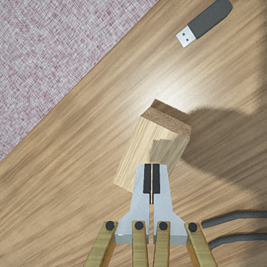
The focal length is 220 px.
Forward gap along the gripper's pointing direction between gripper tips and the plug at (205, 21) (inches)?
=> 3.2 in
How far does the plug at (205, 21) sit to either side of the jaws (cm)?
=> 4.0 cm to the right
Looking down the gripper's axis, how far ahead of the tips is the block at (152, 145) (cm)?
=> 3.1 cm
